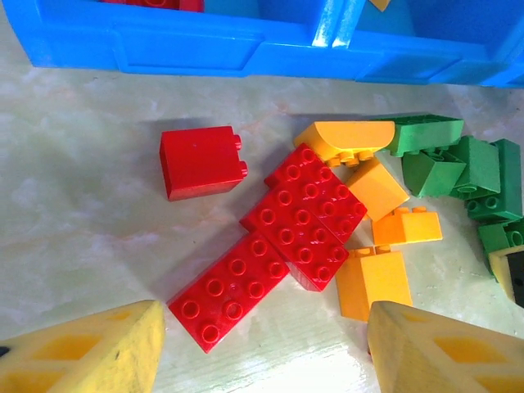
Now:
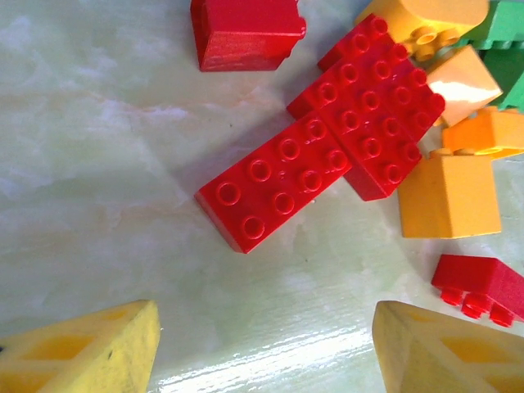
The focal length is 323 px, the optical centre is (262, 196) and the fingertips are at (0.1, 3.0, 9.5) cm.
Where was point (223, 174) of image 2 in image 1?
[186, 292]
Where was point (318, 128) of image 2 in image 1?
[260, 246]
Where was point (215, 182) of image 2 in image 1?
[180, 301]
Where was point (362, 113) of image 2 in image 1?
[296, 227]
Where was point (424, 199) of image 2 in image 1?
[352, 288]
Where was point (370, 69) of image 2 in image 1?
[301, 191]
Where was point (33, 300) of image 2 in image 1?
out of view
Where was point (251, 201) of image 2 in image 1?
[208, 313]
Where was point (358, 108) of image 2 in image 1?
[293, 223]
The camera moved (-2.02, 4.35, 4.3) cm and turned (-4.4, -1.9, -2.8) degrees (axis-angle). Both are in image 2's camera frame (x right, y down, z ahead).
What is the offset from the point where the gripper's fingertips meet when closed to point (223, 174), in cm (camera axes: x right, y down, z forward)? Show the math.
Same point in image 1: (186, 292)
Lens distortion: small
Without the rotation = (186, 292) rotated by (4.4, 1.9, 2.8) degrees = (195, 262)
Disparity in y = 262 - 174 = 88 px
Pixels from centre = 262 - 196 = 66 px
Depth = (focal length * move down - pixels from centre * move ahead) / disparity = (323 * 4.35 - 66 * 4.3) / 88 = (1405.05 - 283.8) / 88 = 1121.25 / 88 = 12.7 cm
Right of the camera = (x - centre x) * depth / focal length = (223 - 262) * 12.7 / 323 = -1.5 cm
Down from the camera = (y - centre y) * depth / focal length = (174 - 196) * 12.7 / 323 = -0.9 cm
Offset = (right, down, depth) - fingertips = (-1.5, -0.9, 12.7) - (0.1, 3.0, 9.5) = (-1.6, -3.9, 3.2) cm
If I closed now, would that point be between the fingertips? no
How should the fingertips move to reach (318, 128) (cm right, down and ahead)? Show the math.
Same point in image 1: (260, 246)
Lens distortion: small
Without the rotation = (260, 246) rotated by (4.4, 1.9, 2.8) degrees = (269, 221)
Disparity in y = 221 - 128 = 93 px
Pixels from centre = 221 - 196 = 25 px
Depth = (focal length * move down - pixels from centre * move ahead) / disparity = (323 * 4.35 - 25 * 4.3) / 93 = (1405.05 - 107.5) / 93 = 1297.55 / 93 = 14.0 cm
Right of the camera = (x - centre x) * depth / focal length = (318 - 262) * 14.0 / 323 = 2.4 cm
Down from the camera = (y - centre y) * depth / focal length = (128 - 196) * 14.0 / 323 = -2.9 cm
Offset = (right, down, depth) - fingertips = (2.4, -2.9, 14.0) - (0.1, 3.0, 9.5) = (2.3, -5.9, 4.5) cm
If I closed now, would that point be between the fingertips? no
